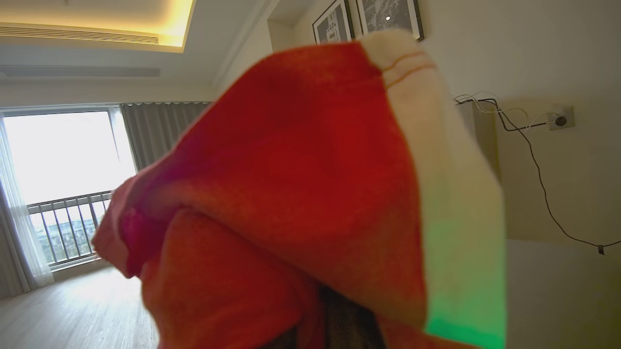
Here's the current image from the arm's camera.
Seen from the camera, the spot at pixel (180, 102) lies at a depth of 314.4 centimetres.
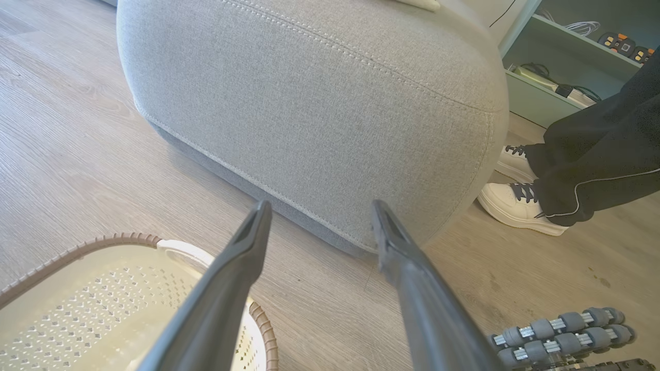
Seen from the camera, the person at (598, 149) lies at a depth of 50.3 centimetres.
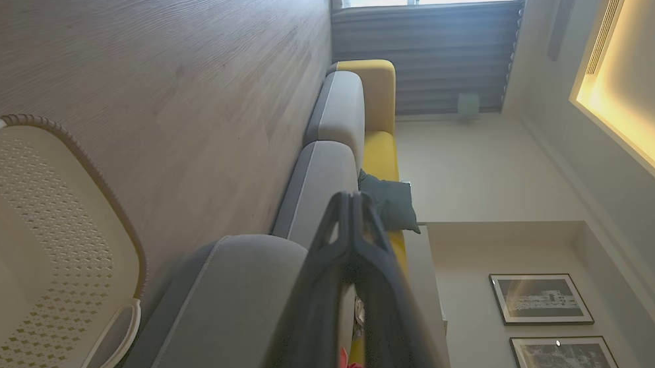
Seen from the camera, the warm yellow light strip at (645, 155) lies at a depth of 195.6 centimetres.
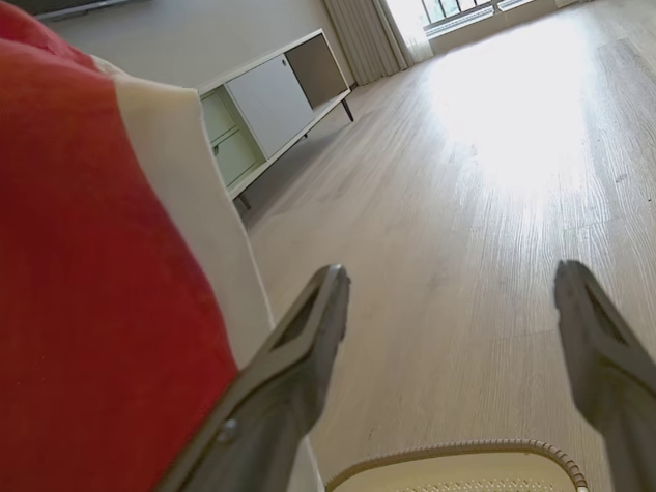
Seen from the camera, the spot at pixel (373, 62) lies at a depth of 345.1 centimetres.
